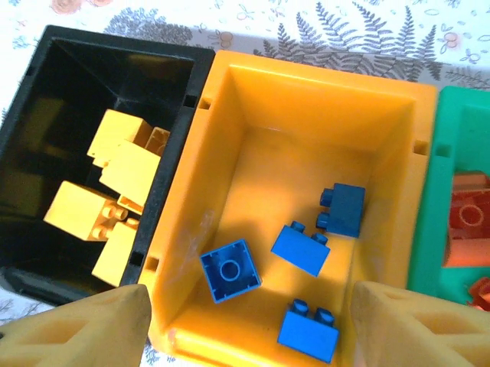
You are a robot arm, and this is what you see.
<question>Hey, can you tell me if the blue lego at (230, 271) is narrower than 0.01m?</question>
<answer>No.</answer>
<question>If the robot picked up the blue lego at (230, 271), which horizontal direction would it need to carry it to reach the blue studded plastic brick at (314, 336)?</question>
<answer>right</answer>
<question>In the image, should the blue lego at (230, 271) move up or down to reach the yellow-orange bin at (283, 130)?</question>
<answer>up</answer>
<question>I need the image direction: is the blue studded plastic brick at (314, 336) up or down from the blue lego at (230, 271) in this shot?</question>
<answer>down</answer>
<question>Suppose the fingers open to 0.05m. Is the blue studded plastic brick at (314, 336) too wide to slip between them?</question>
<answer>No.</answer>
